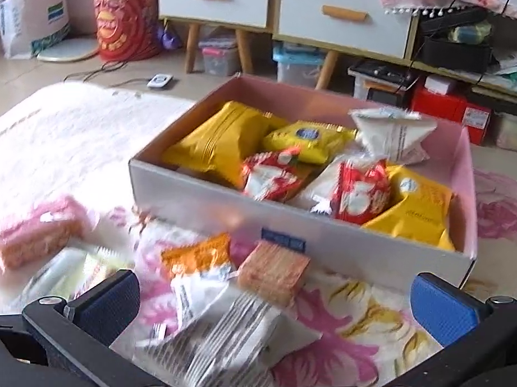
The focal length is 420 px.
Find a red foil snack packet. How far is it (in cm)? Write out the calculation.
Position in the image: (360, 198)
Endpoints: (333, 192), (389, 192)
Apparent size = 389 − 333 = 56 px
Actual size ≈ 3.9 cm
Distance from the camera = focal length × actual size / apparent size = 420 × 3.9 / 56 = 29.2 cm
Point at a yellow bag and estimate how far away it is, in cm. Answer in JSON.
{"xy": [416, 215], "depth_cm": 27.2}
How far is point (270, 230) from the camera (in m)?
0.279
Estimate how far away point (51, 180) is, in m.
0.350
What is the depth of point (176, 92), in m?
1.238
